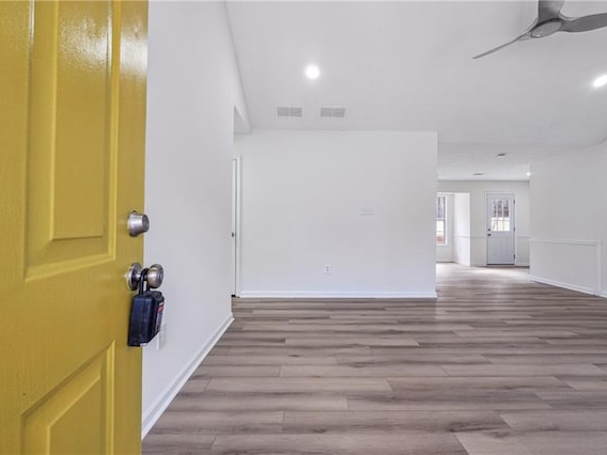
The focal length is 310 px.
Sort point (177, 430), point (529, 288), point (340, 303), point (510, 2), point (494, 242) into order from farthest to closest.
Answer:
point (494, 242) → point (529, 288) → point (340, 303) → point (510, 2) → point (177, 430)

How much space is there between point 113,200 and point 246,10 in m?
3.10

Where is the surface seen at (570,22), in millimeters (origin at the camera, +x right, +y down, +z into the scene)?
(2083, -1597, 2380)

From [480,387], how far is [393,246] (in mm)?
2576

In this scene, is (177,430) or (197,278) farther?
(197,278)

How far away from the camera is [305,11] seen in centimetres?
300

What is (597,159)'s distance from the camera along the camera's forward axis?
462 centimetres

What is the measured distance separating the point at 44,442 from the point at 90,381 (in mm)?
127

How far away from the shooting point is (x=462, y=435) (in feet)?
4.94

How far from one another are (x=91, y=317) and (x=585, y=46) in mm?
4692

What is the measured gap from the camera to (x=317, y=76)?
360cm

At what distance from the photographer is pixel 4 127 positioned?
16.3 inches

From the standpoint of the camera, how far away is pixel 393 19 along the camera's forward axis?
3038 millimetres

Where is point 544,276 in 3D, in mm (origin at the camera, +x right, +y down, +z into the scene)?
(4531, 914, 5740)

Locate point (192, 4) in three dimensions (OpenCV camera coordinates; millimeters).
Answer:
(-745, -1507, 2144)

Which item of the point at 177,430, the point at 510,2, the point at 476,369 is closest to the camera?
the point at 177,430

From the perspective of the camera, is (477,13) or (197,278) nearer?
(197,278)

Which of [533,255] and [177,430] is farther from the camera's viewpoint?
[533,255]

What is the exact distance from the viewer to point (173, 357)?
1.86 m

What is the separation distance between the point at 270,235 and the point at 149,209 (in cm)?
291

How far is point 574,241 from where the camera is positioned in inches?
198

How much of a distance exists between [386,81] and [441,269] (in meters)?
5.63

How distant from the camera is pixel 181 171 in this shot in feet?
6.32
